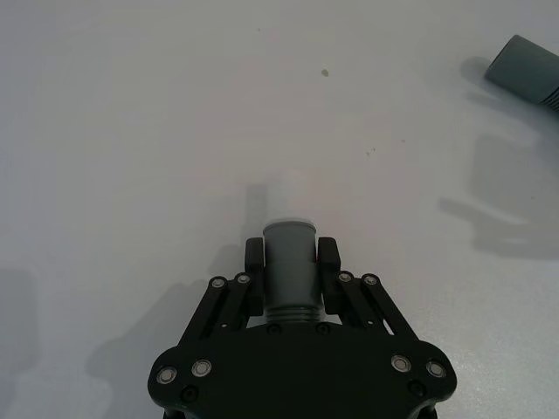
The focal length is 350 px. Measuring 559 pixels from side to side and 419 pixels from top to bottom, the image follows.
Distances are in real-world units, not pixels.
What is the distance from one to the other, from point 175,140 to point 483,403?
0.743 feet

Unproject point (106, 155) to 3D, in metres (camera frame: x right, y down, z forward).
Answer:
(-0.101, -0.032, 0.201)

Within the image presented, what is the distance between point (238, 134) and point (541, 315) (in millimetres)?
216

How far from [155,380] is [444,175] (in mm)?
213

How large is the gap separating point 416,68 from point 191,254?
23.0cm

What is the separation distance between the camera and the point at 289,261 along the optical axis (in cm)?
16.3

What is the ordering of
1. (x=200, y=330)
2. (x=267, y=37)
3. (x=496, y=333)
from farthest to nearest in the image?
1. (x=267, y=37)
2. (x=496, y=333)
3. (x=200, y=330)

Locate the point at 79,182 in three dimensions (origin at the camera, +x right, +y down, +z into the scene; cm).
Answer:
(-11.2, -1.6, 19.2)

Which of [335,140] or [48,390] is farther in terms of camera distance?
[335,140]

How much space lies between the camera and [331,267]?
0.526 ft

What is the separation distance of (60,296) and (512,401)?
237 mm

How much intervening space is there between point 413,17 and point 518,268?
0.757ft

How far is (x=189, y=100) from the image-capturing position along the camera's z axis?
0.747 feet

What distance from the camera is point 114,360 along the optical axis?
0.16 meters

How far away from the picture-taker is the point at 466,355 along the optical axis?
185mm

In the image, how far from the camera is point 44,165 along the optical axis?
0.626ft

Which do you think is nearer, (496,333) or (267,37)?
(496,333)

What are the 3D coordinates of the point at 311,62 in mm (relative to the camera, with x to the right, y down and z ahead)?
(26, -116, 268)

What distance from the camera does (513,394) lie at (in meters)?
0.18

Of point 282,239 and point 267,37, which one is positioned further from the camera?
point 267,37

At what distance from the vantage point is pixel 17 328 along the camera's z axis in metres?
0.16

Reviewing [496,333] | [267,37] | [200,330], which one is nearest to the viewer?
[200,330]

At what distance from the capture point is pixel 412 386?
0.10 m
